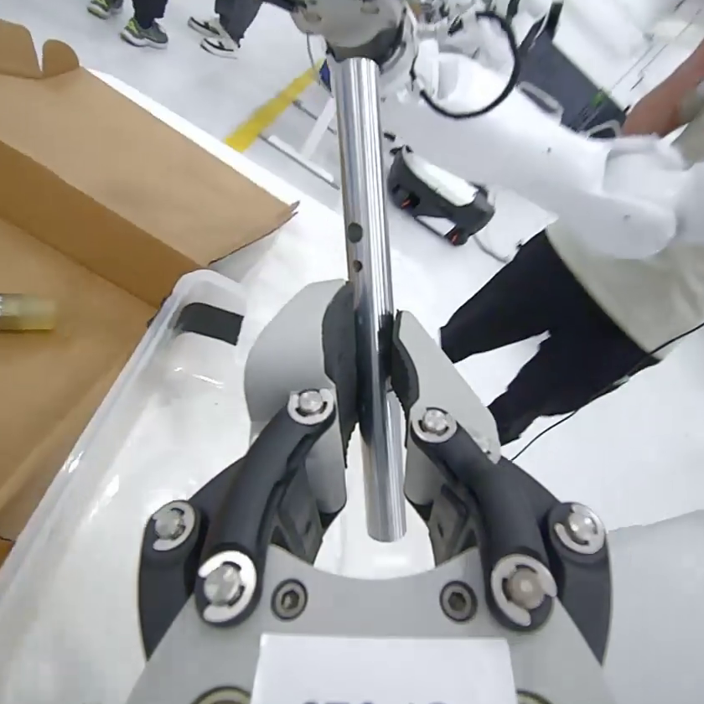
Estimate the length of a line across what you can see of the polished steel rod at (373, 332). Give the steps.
Real size ~ 15.3 cm
Edge pixels: (353, 59), (389, 541)
Apparent size = sqrt((389 - 353)**2 + (541 - 59)**2) = 483 px
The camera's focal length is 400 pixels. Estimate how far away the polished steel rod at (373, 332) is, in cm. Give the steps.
Distance from the camera = focal length * real size / apparent size = 400 * 15.3 / 483 = 12.7 cm
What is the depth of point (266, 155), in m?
1.933
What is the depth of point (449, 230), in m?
2.561
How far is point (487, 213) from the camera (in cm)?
247.5
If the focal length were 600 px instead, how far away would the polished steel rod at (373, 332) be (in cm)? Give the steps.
Distance from the camera = focal length * real size / apparent size = 600 * 15.3 / 483 = 19.0 cm
